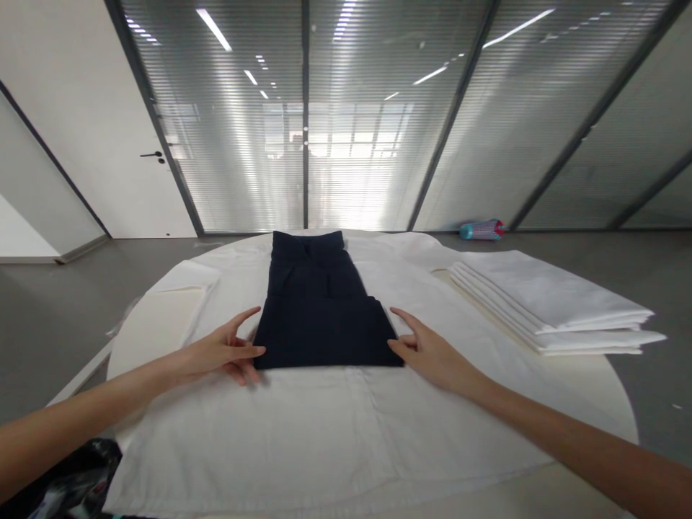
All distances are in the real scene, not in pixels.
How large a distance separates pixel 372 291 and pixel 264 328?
0.781ft

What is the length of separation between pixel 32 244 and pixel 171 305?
105.25 inches

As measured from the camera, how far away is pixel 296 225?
336.0 centimetres

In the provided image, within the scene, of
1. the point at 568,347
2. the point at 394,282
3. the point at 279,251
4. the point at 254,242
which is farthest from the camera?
the point at 254,242

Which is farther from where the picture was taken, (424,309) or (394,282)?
(394,282)

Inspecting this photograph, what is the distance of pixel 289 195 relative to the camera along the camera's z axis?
3.72m

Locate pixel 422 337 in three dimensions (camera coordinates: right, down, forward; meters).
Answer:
(0.095, 0.134, 0.320)

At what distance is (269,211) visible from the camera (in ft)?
14.86

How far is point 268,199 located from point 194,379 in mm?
5034

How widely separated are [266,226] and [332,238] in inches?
149.23

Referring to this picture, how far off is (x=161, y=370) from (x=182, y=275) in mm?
326

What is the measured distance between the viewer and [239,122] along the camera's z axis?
9.701 ft

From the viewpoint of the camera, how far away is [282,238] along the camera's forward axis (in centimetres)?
63.2

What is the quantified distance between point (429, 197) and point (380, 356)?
2.58 meters

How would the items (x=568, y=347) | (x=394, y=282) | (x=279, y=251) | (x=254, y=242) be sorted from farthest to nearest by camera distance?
(x=254, y=242) → (x=279, y=251) → (x=394, y=282) → (x=568, y=347)

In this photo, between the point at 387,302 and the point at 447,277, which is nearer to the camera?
the point at 387,302

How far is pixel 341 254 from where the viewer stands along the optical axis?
23.52 inches

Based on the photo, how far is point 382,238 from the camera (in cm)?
73.5

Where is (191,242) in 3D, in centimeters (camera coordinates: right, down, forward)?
(-155.6, -23.5, 206.2)

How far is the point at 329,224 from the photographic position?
3943mm

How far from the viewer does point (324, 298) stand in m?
0.42

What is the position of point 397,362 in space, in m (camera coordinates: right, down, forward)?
(0.068, 0.189, 0.338)
